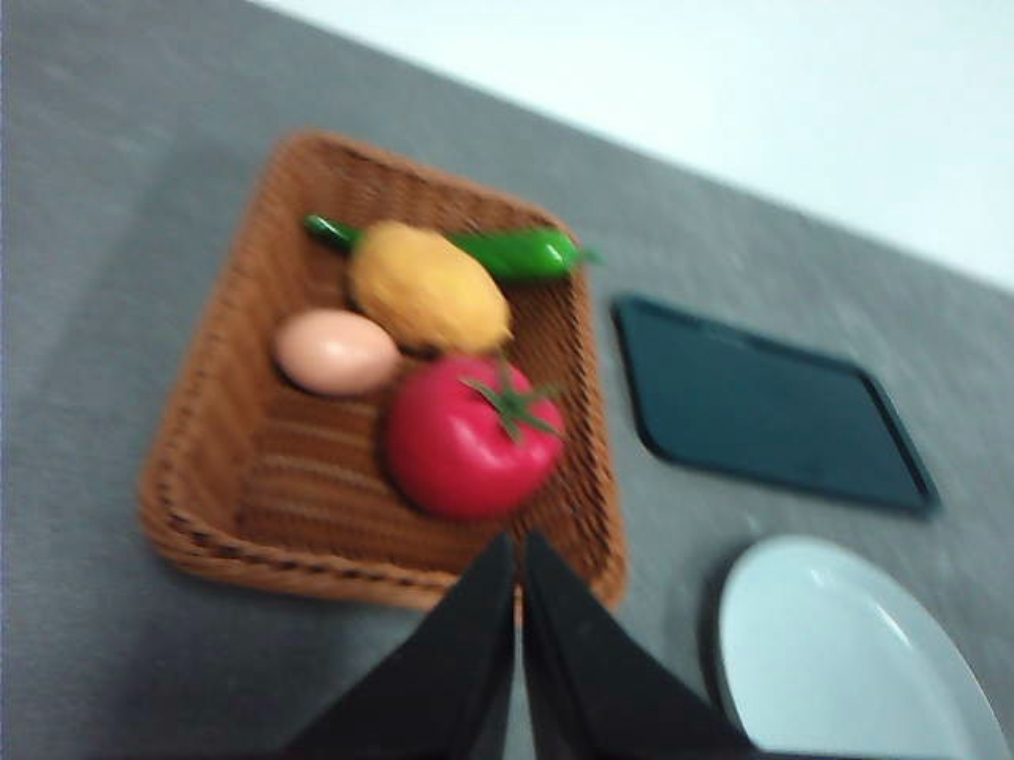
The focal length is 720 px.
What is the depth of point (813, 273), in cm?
75.4
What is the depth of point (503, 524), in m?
0.366
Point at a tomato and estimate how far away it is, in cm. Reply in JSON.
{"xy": [471, 442], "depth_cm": 30.5}
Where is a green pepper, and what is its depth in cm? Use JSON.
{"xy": [515, 252], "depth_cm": 43.3}
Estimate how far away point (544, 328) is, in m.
0.437
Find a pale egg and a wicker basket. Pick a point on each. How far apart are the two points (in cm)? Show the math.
Pale egg: pixel (335, 350), depth ≈ 34.5 cm
Wicker basket: pixel (208, 445), depth ≈ 29.0 cm
Difference in the image plane ≈ 5.5 cm
Depth difference = 34.5 - 29.0 = 5.5 cm
Distance = √(difference in the image plane² + depth difference²) = √(5.5² + 5.5²) = 7.8 cm
